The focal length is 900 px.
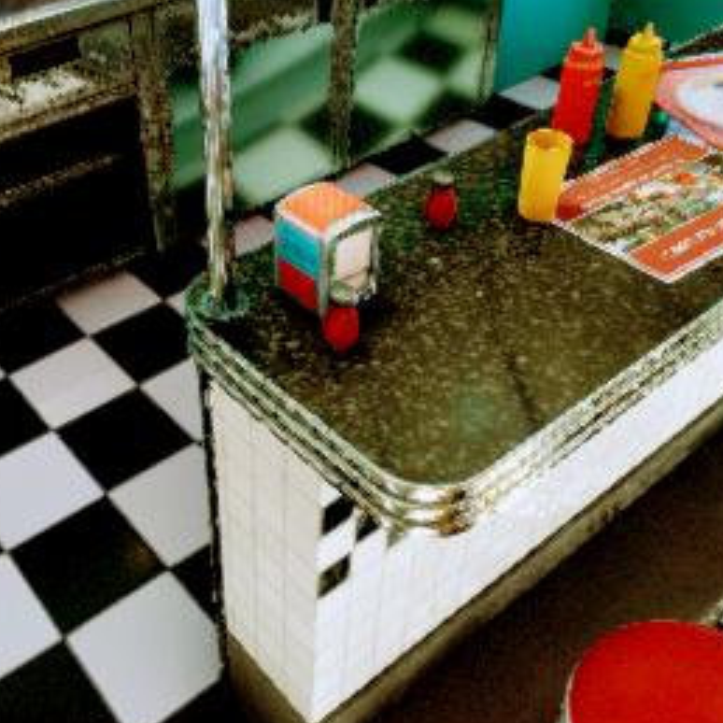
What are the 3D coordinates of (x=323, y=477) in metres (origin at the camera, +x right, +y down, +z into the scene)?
(-0.07, 0.17, 1.38)

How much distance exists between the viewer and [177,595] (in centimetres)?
242

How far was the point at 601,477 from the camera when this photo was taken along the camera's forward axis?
7.72 ft

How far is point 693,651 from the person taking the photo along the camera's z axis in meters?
1.49

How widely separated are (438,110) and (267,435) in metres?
3.15

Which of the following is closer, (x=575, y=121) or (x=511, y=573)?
(x=575, y=121)

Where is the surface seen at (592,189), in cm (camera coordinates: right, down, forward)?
(43, -35, 186)

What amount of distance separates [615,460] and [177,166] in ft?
6.10

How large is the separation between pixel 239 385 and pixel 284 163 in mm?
2430

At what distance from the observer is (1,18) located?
250 cm

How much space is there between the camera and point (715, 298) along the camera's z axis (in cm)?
161

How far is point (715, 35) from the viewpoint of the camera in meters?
2.47

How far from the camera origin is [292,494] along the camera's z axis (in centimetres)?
150

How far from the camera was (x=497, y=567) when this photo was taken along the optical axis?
2170 mm

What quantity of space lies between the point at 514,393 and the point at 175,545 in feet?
4.71

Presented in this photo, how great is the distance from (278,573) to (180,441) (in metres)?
1.22

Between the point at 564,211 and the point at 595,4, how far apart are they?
148 inches

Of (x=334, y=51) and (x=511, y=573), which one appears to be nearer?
(x=511, y=573)

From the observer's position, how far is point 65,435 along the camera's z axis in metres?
2.80

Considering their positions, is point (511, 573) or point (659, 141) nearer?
point (659, 141)

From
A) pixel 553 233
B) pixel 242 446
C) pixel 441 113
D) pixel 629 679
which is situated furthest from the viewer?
pixel 441 113

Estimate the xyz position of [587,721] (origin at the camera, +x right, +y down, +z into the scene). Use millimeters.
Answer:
(292, 491, 1405)

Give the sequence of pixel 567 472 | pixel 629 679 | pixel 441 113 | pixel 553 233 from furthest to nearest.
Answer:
pixel 441 113, pixel 567 472, pixel 553 233, pixel 629 679
